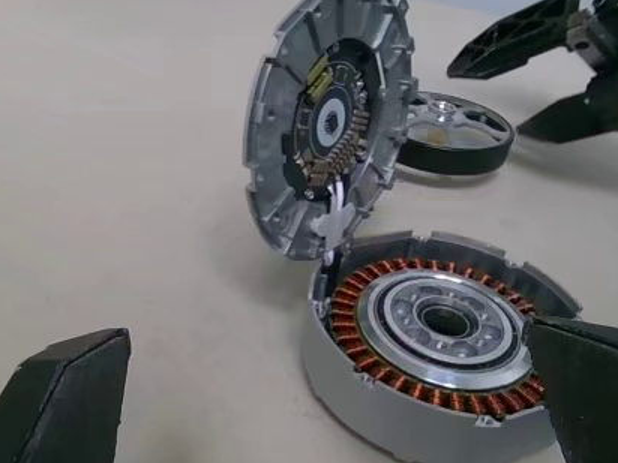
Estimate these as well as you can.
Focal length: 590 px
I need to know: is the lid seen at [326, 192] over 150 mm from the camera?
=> yes
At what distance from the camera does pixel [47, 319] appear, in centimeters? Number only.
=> 19.0
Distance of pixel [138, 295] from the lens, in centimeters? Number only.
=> 20.9
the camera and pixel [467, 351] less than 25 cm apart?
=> yes
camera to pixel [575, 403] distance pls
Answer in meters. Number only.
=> 0.091
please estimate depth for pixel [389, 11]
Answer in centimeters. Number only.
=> 18.9
